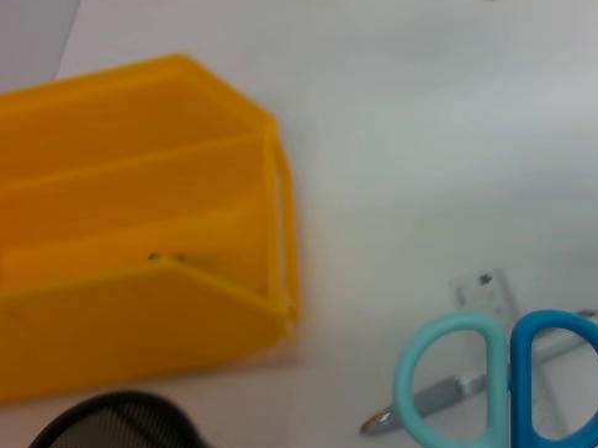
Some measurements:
Prompt: Identify the one closer to the camera: the spot at (197, 28) or the spot at (4, 341).
a) the spot at (4, 341) b) the spot at (197, 28)
Response: a

Prompt: Find the depth of the spot at (202, 389).
a) 418 millimeters b) 642 millimeters c) 272 millimeters d) 177 millimeters
Response: a

Prompt: The spot at (285, 393) and the spot at (10, 75): which one is nearer to the camera?
a) the spot at (10, 75) b) the spot at (285, 393)
Response: b

Prompt: Can you tell how far the spot at (371, 388) is from the camera?
a) 219 millimeters b) 393 millimeters
Response: b

